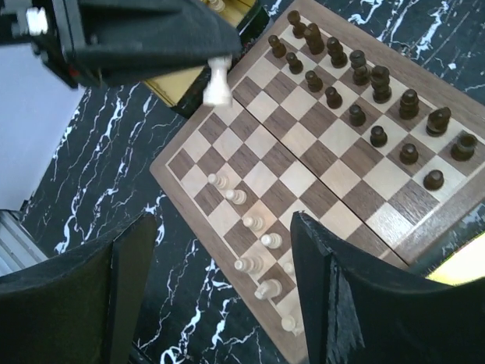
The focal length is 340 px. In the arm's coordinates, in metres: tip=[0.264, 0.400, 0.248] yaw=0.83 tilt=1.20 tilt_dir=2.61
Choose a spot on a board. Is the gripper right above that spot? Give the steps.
Board: at (280, 143)
Going straight down, the gripper lands at: (327, 249)
Error right in the picture ≈ -0.041 m
Error up in the picture ≈ 0.114 m
Picture right, in the arm's axes = (cos(yaw), sin(yaw)) = (cos(0.83), sin(0.83)) = (0.675, 0.738)
Picture up, in the arm's axes = (-sin(yaw), cos(yaw)) = (-0.738, 0.675)
Move = error right · picture right + error up · picture up = -0.041 · (0.675, 0.738) + 0.114 · (-0.738, 0.675) = (-0.112, 0.047) m
Target = tip + move = (0.264, 0.400) + (-0.112, 0.047) = (0.152, 0.447) m
Distance to move = √((-0.112)² + 0.047²) = 0.121 m
Lined up (within 0.02 m)? 0.121 ≥ 0.02, so no
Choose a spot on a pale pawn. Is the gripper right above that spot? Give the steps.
Pale pawn: at (268, 290)
Going straight down, the gripper lands at: (327, 249)
Error right in the picture ≈ -0.050 m
Error up in the picture ≈ -0.037 m
Picture right, in the arm's axes = (cos(yaw), sin(yaw)) = (cos(0.83), sin(0.83)) = (0.675, 0.738)
Picture up, in the arm's axes = (-sin(yaw), cos(yaw)) = (-0.738, 0.675)
Move = error right · picture right + error up · picture up = -0.050 · (0.675, 0.738) + (-0.037) · (-0.738, 0.675) = (-0.006, -0.062) m
Target = tip + move = (0.264, 0.400) + (-0.006, -0.062) = (0.258, 0.338) m
Distance to move = √((-0.006)² + (-0.062)²) = 0.062 m
Lined up (within 0.02 m)? 0.062 ≥ 0.02, so no
